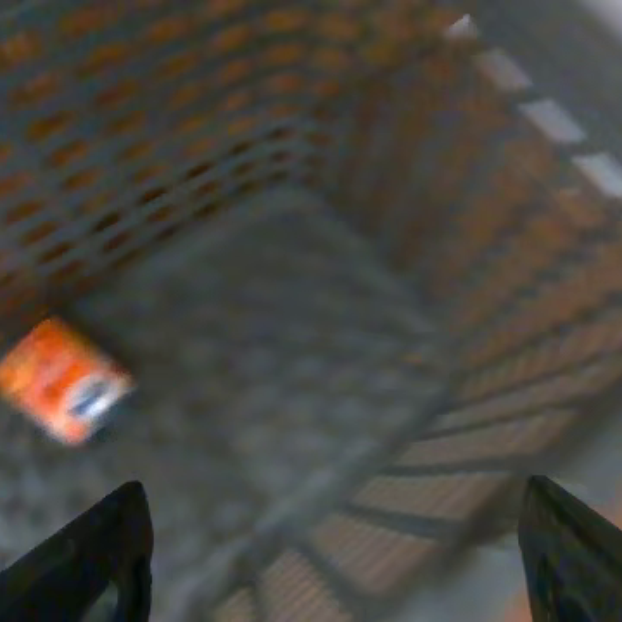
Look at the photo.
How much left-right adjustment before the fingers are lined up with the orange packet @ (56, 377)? Left 18.7 centimetres
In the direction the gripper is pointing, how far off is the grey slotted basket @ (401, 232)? 32.6 centimetres
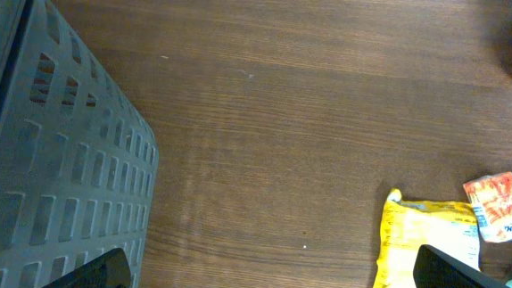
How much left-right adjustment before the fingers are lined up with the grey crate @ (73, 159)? Left 13.5 centimetres
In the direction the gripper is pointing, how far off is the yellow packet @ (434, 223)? 20.6 centimetres
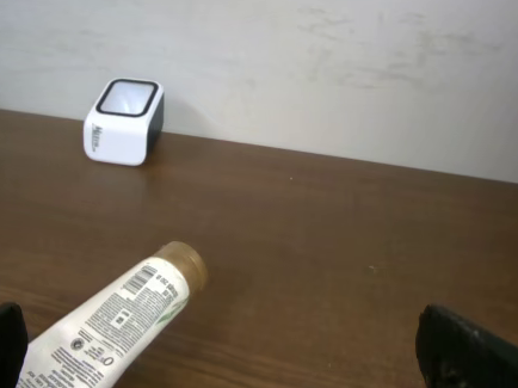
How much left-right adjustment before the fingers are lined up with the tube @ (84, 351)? Left 8.3 centimetres
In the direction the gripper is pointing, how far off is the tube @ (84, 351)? 10.2 centimetres
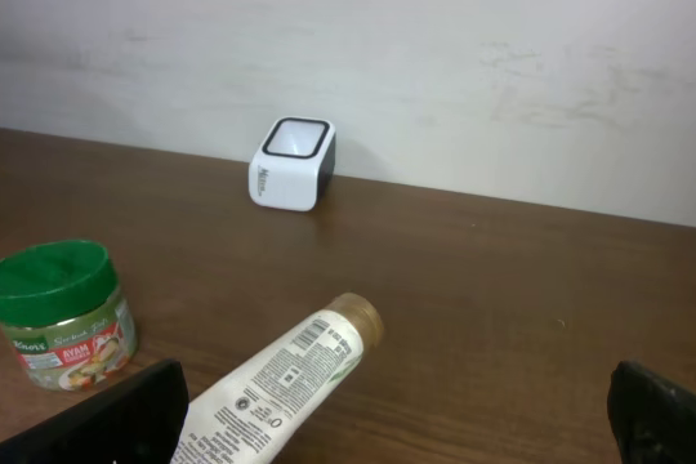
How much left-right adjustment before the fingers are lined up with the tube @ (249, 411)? Left 8.3 centimetres
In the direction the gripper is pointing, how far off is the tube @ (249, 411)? 10.2 centimetres
